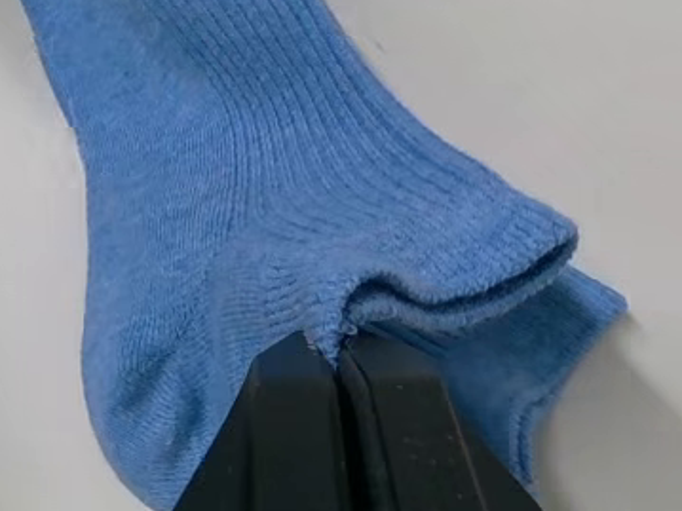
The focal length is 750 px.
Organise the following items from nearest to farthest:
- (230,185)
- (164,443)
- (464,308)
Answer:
1. (464,308)
2. (164,443)
3. (230,185)

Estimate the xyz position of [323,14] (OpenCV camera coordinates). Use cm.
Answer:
(-0.4, -5.4, 17.0)

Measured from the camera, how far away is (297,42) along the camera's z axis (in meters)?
0.168

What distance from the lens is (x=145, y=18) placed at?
0.593 feet

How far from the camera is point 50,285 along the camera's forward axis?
186 millimetres

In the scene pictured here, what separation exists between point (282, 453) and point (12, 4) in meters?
0.224

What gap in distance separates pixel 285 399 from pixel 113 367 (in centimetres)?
8.5

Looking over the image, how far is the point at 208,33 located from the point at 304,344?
0.361ft

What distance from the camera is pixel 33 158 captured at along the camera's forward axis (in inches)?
8.13

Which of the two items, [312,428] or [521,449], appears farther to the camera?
[521,449]

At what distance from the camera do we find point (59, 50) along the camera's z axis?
0.667ft

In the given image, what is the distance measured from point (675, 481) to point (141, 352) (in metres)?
0.103

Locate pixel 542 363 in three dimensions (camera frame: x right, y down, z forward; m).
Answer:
(0.038, 0.021, 0.144)

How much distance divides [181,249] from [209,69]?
48 mm

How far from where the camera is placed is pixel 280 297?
3.93 inches

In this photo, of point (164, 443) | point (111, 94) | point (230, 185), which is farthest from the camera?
point (111, 94)

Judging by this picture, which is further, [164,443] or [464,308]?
[164,443]

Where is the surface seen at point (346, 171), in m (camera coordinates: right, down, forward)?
(0.001, -0.016, 0.150)

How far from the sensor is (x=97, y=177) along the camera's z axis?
0.184m

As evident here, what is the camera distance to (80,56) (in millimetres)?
199

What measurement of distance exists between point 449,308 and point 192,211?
0.075 metres

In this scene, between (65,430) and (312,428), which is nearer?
(312,428)

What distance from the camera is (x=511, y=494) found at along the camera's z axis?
6.5 centimetres
